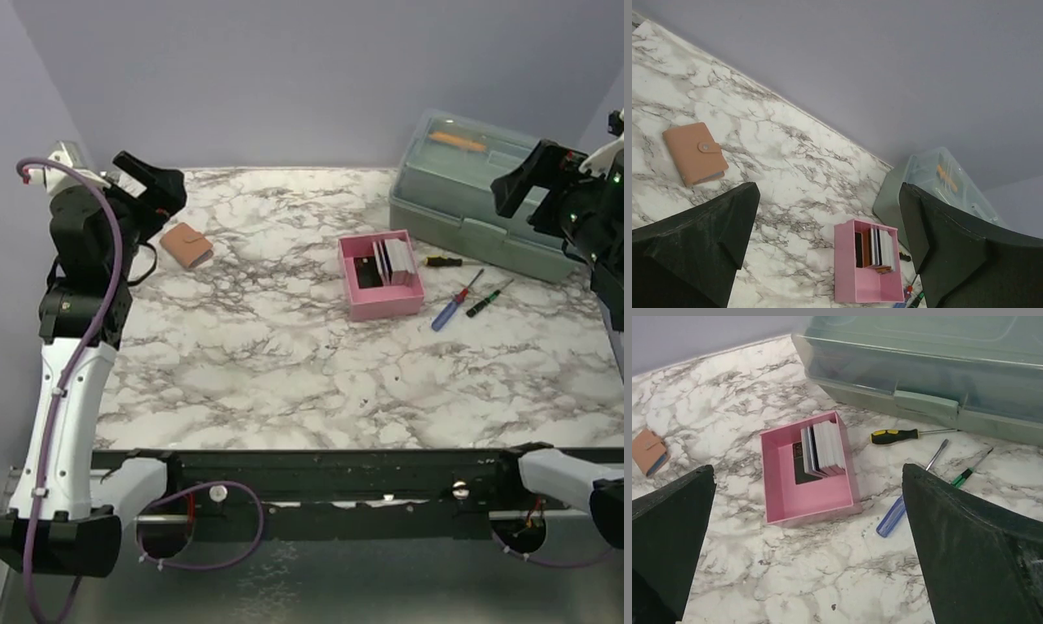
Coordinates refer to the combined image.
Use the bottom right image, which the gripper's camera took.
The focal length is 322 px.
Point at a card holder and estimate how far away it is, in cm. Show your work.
Location: (646, 451)
Edge pixels: (636, 464), (661, 439)
Size in pixels = √((661 − 636)² + (464 − 439)²) = 35 px
True size ≈ 8.5 cm
Distance from the camera = focal length × true size / size in pixels = 322 × 8.5 / 35 = 78.2 cm
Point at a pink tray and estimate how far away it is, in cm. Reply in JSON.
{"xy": [784, 498], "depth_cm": 60.5}
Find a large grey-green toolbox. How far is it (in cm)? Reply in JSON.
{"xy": [947, 329], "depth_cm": 38.6}
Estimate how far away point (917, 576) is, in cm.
48.9
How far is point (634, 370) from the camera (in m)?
0.903
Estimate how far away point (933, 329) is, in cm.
39.5
